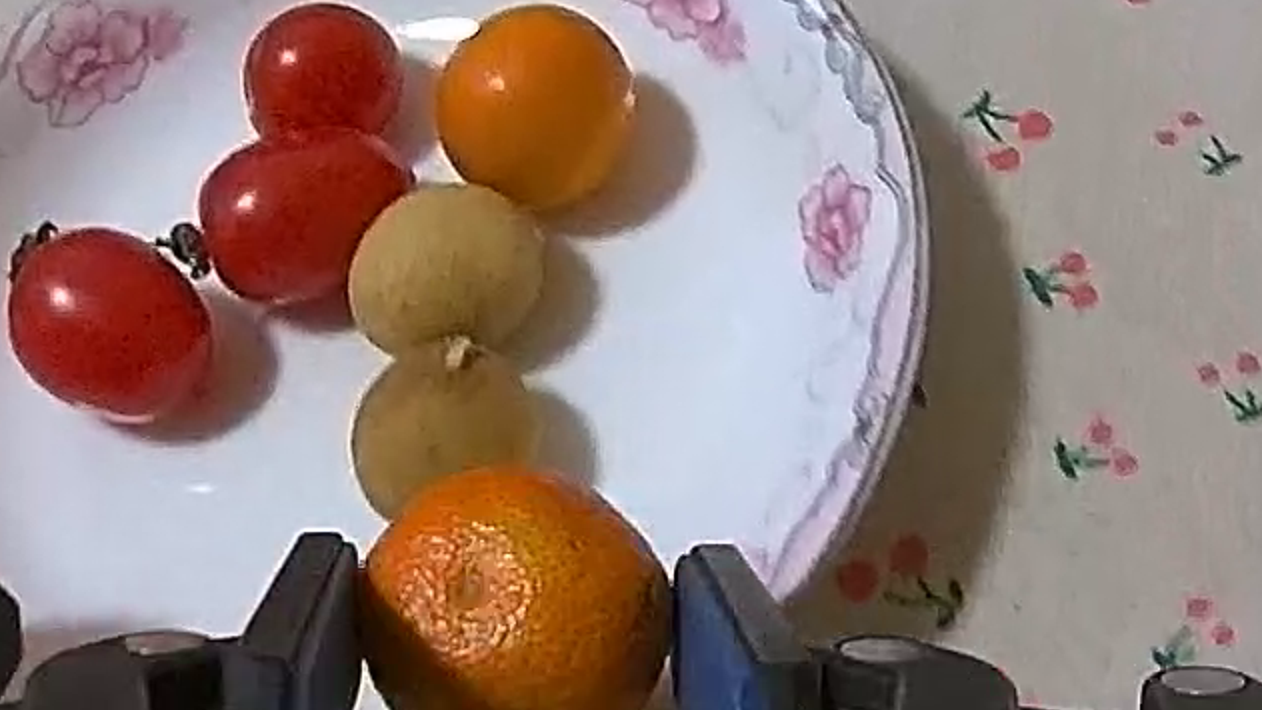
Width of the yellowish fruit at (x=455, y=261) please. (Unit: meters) approx. 0.030 meters
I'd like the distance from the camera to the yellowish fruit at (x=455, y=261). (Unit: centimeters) approx. 22.6 centimeters
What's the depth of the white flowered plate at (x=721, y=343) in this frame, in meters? approx. 0.229 meters
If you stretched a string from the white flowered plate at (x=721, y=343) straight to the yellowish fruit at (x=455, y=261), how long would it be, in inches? approx. 1.7 inches
